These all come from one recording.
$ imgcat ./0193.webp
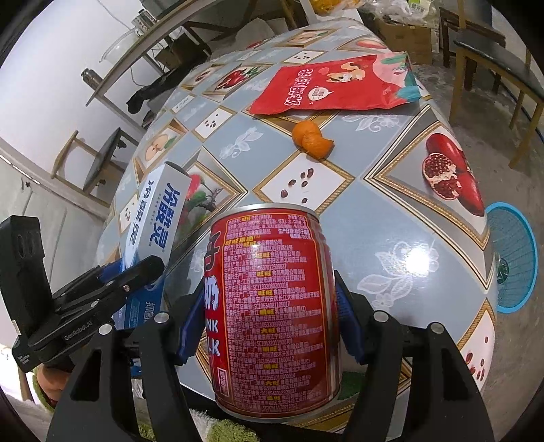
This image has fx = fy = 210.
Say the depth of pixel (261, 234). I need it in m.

0.082 metres.

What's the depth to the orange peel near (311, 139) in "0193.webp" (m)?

0.171 metres.

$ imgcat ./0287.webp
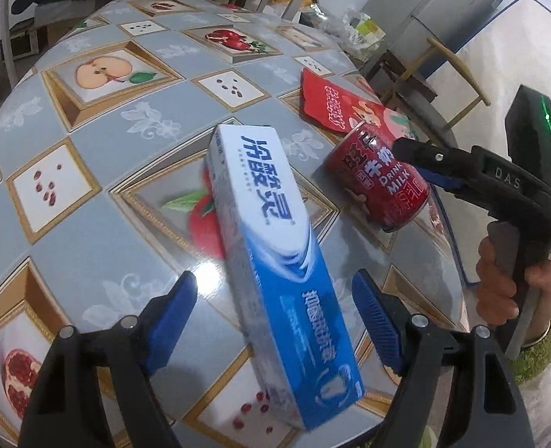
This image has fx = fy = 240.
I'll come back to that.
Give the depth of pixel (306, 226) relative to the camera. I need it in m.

0.146 metres.

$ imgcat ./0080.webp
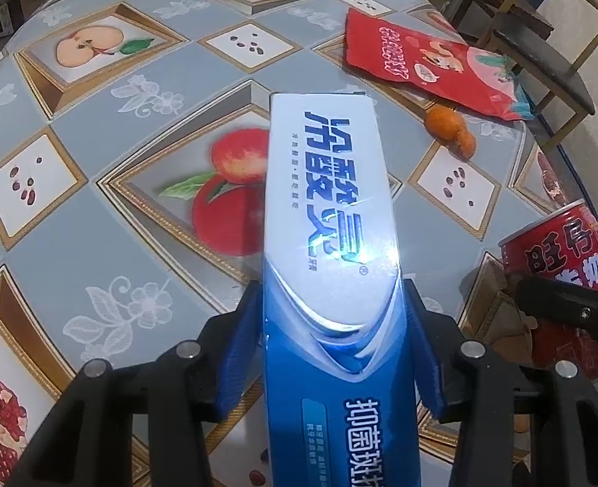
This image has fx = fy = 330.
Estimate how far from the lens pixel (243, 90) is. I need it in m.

0.213 metres.

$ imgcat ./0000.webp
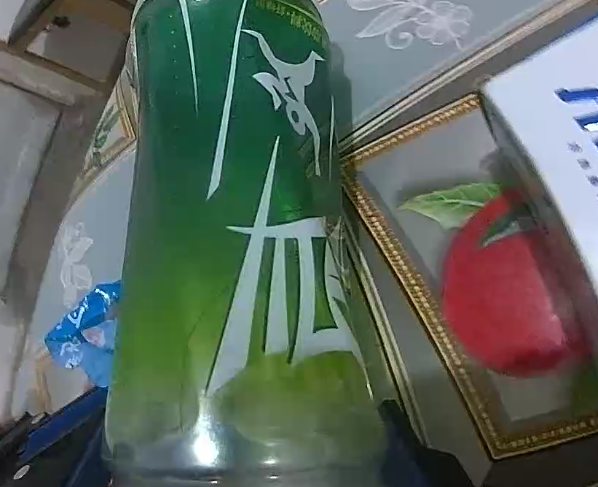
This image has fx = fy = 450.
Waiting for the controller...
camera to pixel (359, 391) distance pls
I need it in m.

0.091 metres.

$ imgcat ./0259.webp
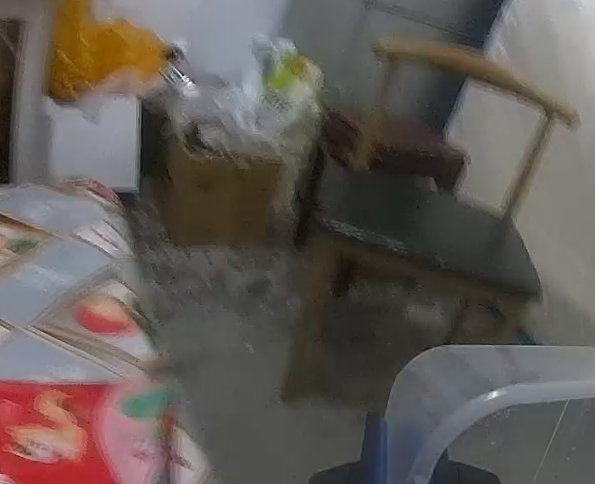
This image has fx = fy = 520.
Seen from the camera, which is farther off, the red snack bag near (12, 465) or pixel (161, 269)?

Pixel (161, 269).

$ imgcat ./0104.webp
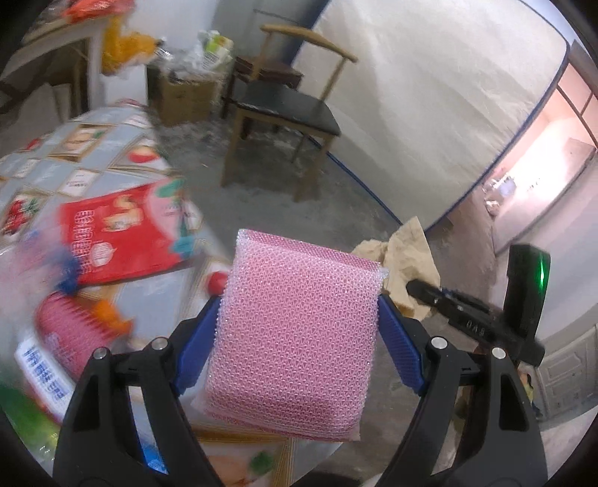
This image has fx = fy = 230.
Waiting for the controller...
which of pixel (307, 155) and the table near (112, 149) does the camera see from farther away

Pixel (307, 155).

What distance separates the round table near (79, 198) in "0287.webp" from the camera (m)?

0.122 metres.

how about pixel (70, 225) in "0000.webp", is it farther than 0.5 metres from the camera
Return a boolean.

False

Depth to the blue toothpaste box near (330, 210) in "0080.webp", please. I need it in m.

0.112 metres.

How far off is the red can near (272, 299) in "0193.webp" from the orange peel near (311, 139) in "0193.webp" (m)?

0.146 metres.

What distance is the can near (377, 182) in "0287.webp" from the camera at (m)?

0.182 metres.

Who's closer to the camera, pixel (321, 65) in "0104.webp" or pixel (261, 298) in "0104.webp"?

Pixel (261, 298) in "0104.webp".

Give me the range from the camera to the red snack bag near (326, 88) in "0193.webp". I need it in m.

0.214 metres.

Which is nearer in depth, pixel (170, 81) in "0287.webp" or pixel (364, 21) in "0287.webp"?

Pixel (170, 81) in "0287.webp".

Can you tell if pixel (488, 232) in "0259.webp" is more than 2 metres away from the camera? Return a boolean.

False

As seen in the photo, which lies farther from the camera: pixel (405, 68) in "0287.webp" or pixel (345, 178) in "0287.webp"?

Pixel (405, 68) in "0287.webp".

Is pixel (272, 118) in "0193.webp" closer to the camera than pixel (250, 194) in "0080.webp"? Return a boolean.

False

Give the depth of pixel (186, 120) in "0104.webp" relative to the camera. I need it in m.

1.134 metres.

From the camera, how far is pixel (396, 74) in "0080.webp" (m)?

0.259 metres.

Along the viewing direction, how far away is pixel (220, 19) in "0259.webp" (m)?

1.955 metres.

